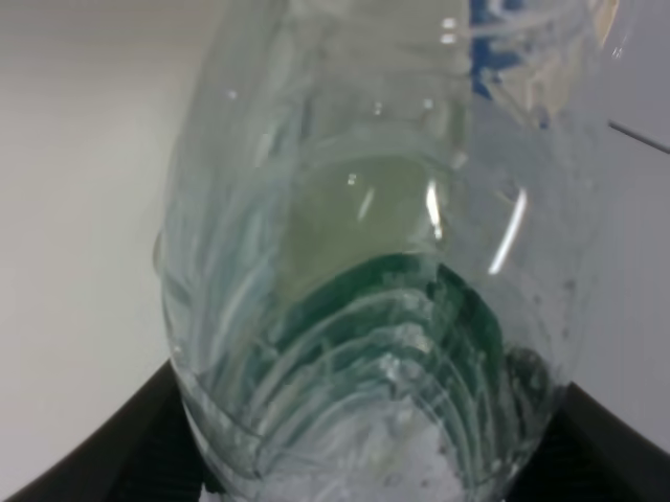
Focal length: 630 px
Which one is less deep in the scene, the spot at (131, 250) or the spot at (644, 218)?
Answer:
the spot at (131, 250)
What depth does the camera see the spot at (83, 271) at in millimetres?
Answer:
211 mm
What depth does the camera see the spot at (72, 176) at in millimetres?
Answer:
191 mm
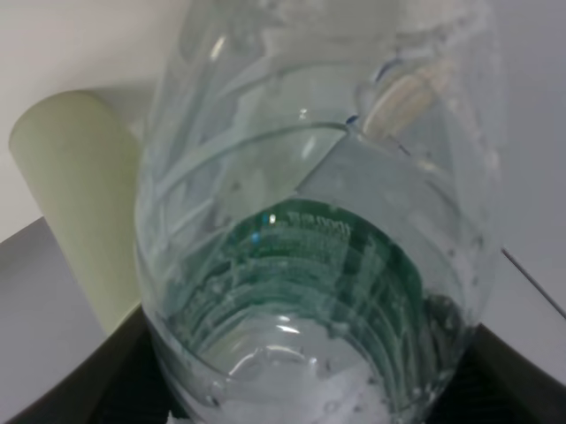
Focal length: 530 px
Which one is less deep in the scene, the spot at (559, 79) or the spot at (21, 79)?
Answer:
the spot at (21, 79)
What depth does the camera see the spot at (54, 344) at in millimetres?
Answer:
383 mm
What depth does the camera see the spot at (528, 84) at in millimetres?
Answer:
315 mm
